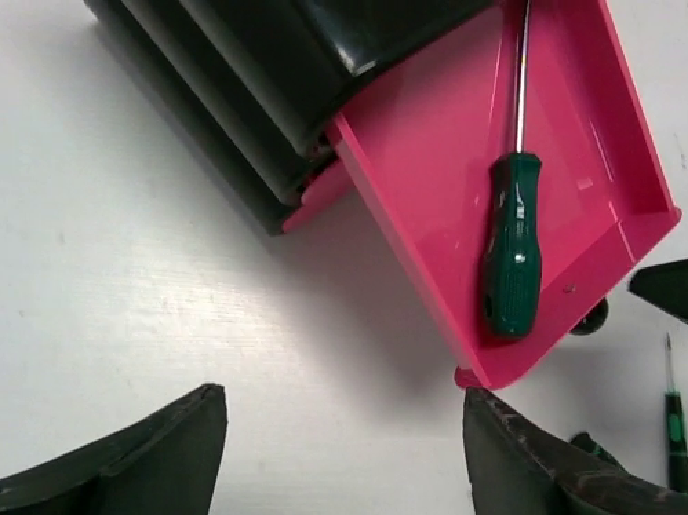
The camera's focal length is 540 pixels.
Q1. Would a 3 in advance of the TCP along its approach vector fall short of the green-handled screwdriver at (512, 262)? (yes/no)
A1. Yes.

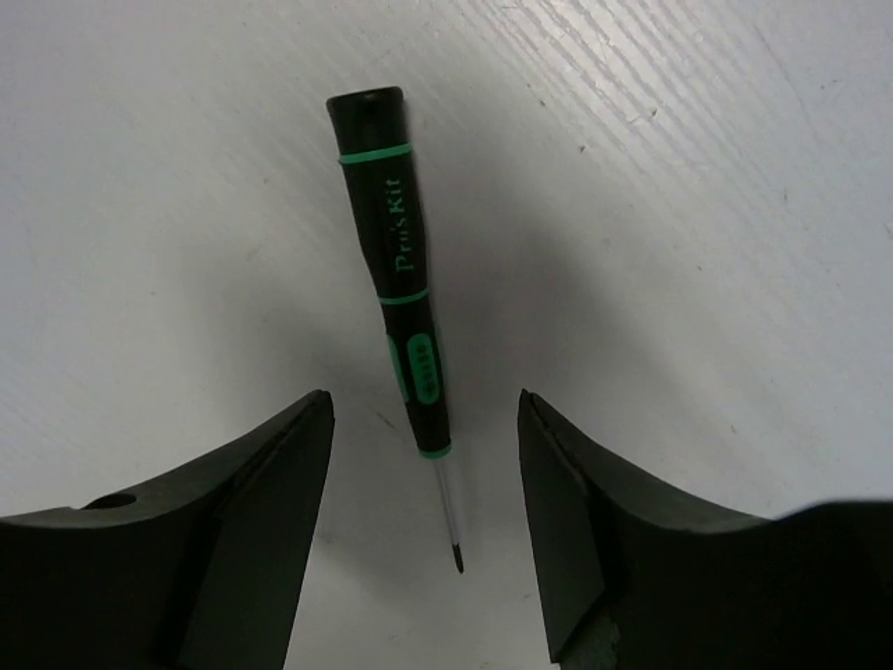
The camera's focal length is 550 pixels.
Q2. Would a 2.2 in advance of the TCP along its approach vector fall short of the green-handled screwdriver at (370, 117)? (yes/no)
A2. No.

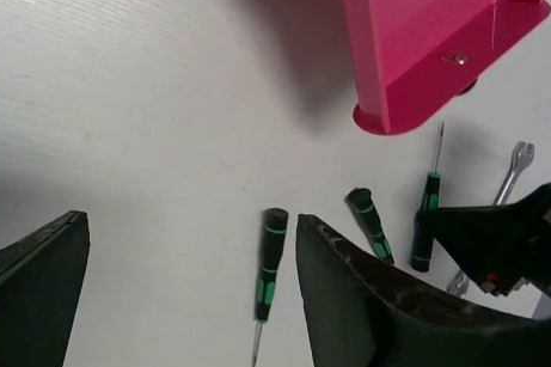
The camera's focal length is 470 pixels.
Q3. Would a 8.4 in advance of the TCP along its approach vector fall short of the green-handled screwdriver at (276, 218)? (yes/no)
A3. No.

